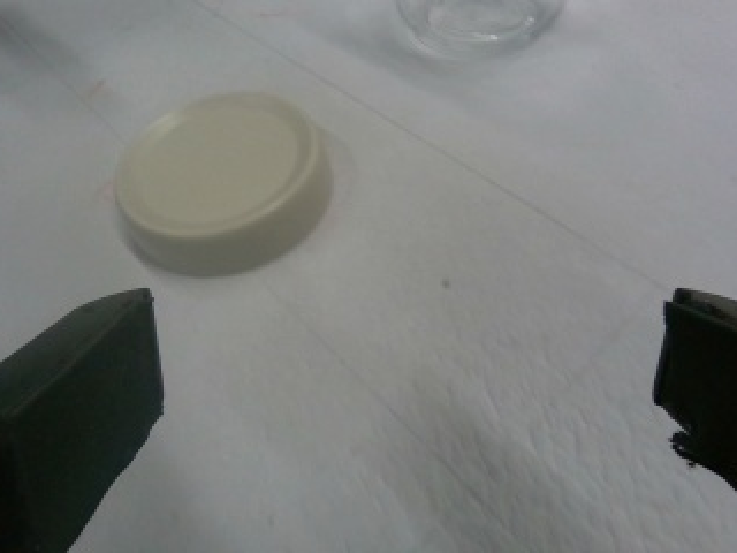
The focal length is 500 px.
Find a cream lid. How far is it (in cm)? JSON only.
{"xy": [219, 183], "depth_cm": 19.0}
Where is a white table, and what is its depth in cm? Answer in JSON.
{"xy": [519, 344], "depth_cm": 16.1}
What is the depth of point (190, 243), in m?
0.180
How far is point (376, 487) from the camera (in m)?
0.143
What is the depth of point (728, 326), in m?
0.072
